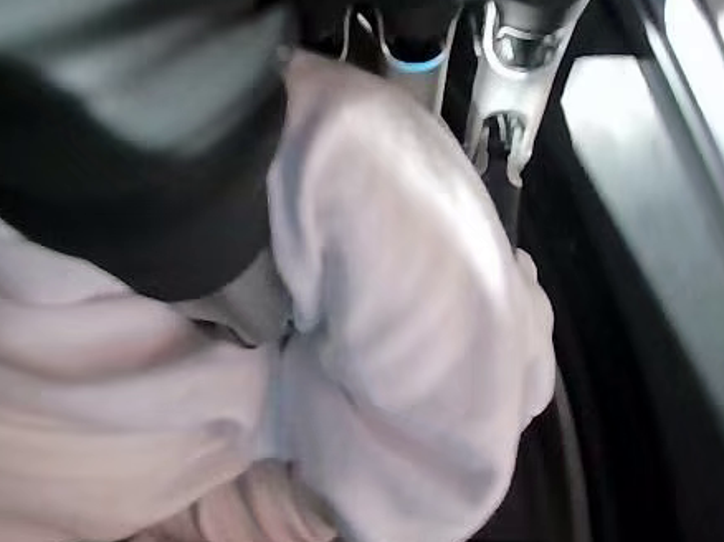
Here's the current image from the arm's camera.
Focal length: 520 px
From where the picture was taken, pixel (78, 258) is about 80 mm away.
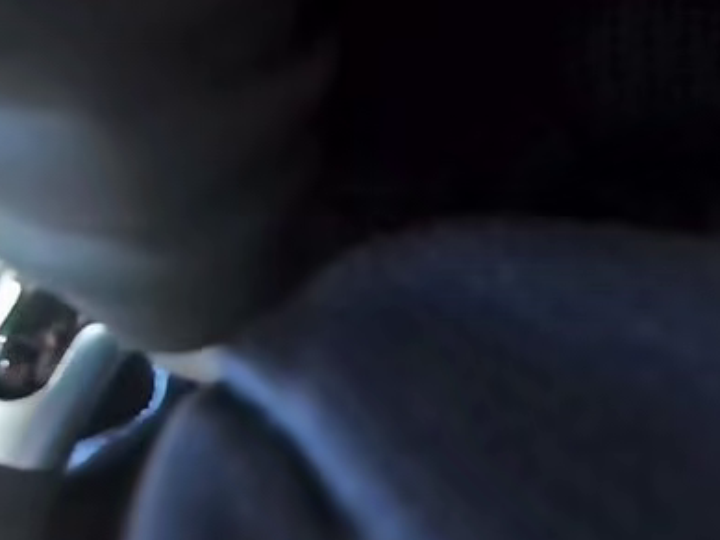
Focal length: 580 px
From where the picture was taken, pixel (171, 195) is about 75 mm away.
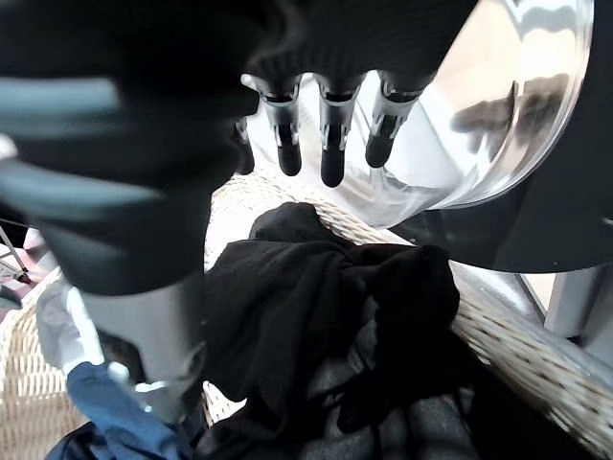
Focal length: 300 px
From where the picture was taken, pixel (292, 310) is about 155 mm away.
